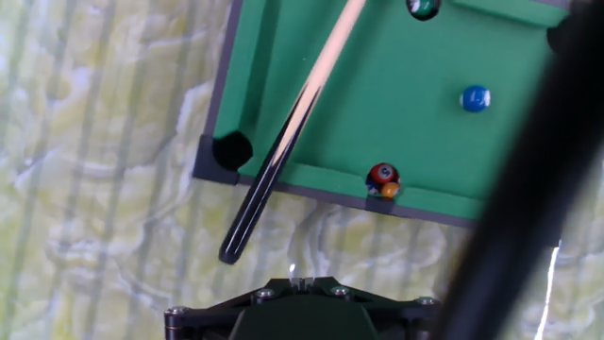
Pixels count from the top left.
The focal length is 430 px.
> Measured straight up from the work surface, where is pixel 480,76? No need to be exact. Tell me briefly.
It's 5 centimeters up.
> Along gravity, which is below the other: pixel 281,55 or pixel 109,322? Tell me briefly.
Pixel 109,322 is lower.
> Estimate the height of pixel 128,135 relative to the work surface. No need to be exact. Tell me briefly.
Its height is 0 centimeters.
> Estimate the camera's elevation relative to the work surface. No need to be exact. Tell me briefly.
It's 46 centimeters up.
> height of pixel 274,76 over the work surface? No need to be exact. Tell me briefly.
Its height is 6 centimeters.
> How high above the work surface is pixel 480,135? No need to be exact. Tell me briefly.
It's 5 centimeters up.
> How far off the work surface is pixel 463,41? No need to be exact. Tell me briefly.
Its height is 6 centimeters.
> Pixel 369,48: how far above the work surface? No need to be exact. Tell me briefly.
Its height is 6 centimeters.
